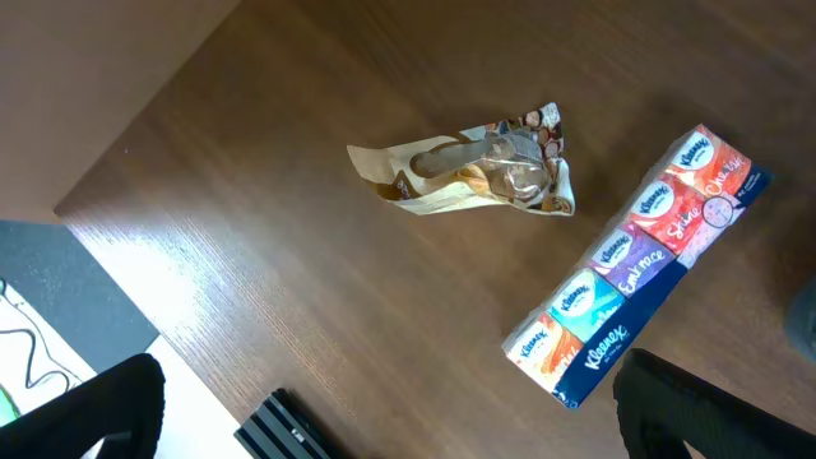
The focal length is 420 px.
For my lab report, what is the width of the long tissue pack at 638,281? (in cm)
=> A gripper closing on the long tissue pack at 638,281 needs an opening of about 7.0 cm.
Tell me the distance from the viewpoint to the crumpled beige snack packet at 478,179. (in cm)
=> The crumpled beige snack packet at 478,179 lies at roughly 38.3 cm from the camera.
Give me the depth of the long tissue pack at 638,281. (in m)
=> The camera sees the long tissue pack at 638,281 at a depth of 0.350 m.
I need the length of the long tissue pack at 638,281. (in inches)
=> In real life, the long tissue pack at 638,281 is about 10.4 in long.
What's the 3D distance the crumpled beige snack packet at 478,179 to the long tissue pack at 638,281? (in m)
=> In the real scene, the crumpled beige snack packet at 478,179 and the long tissue pack at 638,281 are separated by 0.162 m, point to point.
